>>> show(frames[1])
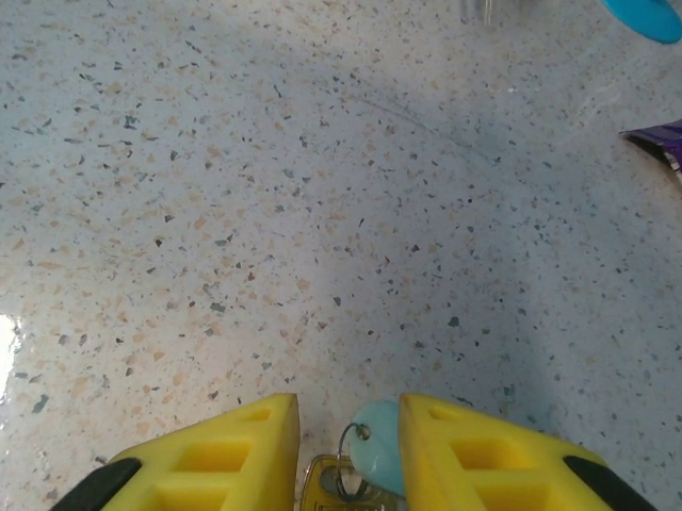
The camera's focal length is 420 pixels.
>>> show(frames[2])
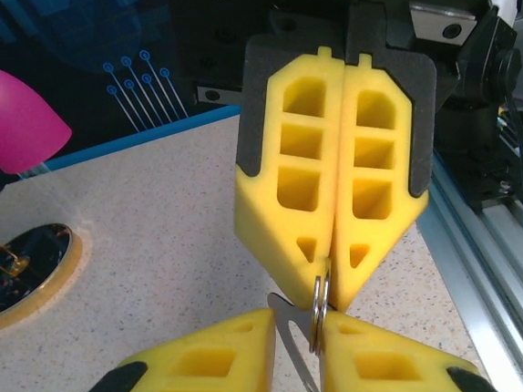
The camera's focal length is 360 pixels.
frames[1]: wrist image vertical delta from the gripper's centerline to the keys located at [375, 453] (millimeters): 15 down
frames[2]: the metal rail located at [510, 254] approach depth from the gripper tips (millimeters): 188
